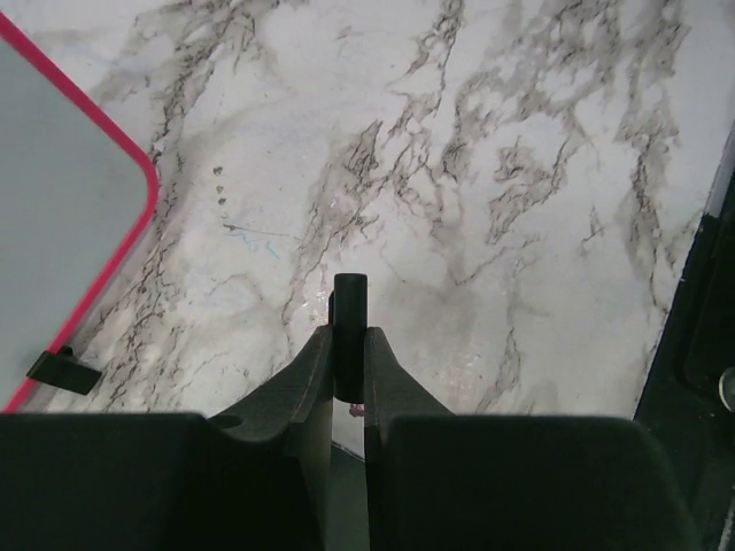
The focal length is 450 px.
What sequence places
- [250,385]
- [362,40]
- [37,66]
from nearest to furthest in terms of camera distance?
[37,66], [250,385], [362,40]

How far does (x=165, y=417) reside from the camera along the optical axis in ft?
0.11

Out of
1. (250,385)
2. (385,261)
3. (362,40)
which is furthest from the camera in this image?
(362,40)

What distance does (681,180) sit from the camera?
0.29 metres

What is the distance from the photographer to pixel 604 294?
263mm

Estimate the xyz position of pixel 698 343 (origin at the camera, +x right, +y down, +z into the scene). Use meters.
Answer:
(0.189, 0.036, 0.256)

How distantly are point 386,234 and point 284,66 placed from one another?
126 millimetres

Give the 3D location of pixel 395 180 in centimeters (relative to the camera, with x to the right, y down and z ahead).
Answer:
(1.4, -6.0, 26.8)

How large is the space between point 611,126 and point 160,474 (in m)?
0.33

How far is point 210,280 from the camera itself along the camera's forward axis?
0.24 meters

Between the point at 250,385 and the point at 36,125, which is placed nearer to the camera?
the point at 36,125

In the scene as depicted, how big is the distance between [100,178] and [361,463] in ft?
0.57

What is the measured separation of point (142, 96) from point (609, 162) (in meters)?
0.29

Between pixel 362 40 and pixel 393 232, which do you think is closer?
pixel 393 232

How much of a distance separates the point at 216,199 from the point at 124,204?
51mm

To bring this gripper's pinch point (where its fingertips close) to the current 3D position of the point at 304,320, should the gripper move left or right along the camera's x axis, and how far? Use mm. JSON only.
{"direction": "left", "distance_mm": 29}

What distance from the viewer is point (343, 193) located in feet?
0.86

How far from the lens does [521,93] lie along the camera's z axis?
11.44 inches

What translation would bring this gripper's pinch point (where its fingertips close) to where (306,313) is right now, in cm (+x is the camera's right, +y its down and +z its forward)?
(-2.9, -0.1, 9.5)

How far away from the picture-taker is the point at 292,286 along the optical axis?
0.810 feet

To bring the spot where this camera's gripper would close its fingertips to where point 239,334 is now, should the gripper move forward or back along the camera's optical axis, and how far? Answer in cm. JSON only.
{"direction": "forward", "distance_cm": 8.9}

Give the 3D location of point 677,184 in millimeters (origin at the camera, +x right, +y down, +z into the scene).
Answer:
(196, -62, 286)

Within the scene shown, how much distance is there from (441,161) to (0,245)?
0.22 metres

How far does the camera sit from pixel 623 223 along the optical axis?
0.28m

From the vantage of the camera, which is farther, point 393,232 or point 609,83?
point 609,83

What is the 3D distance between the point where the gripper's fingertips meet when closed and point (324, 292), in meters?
0.10

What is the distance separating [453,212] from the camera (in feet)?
0.87
